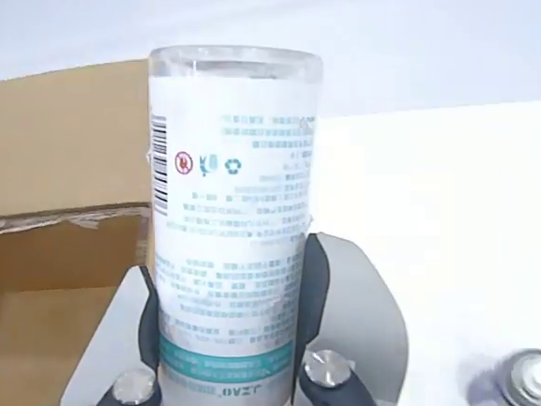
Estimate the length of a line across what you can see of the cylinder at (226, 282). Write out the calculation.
Actual size ≈ 3.2 cm
Edge pixels: (156, 282), (299, 282)
Size in pixels = 299 − 156 = 143 px
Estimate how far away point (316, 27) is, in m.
1.37
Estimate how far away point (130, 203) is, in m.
0.32
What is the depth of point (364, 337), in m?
0.09
